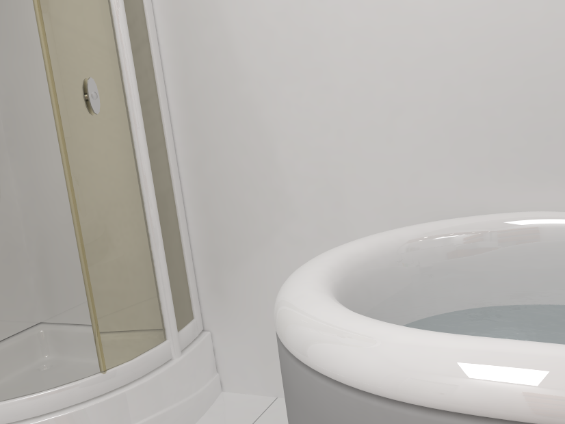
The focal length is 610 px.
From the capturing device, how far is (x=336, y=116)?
73.8 inches

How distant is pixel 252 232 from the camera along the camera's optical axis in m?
2.09

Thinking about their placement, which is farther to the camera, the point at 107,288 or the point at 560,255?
the point at 107,288

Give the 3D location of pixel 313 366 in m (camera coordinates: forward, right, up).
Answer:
(0.98, 0.05, -0.25)

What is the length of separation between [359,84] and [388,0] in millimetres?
252

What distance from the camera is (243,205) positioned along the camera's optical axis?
2084 mm

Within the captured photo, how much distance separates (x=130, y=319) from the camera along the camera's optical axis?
1.88 m

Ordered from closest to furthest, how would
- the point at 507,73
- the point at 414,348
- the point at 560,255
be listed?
the point at 414,348 < the point at 560,255 < the point at 507,73

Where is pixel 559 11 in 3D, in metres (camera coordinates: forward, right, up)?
(1.56, 0.71, 0.51)

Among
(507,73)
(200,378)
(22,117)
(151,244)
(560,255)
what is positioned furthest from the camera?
(22,117)

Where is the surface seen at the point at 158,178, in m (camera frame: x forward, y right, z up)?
(2.03, -0.42, 0.11)

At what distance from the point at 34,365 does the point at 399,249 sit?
1.73 m

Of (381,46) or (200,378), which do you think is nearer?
(381,46)

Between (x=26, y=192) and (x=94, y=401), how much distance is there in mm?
1102

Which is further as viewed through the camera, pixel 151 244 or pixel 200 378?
pixel 200 378

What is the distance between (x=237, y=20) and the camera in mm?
1953

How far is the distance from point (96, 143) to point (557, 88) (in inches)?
50.8

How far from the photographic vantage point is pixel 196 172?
2.14m

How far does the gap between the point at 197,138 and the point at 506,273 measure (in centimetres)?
110

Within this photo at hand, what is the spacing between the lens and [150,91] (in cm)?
202

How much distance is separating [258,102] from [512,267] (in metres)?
0.93

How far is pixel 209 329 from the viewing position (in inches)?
88.8

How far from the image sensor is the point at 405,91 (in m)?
1.77
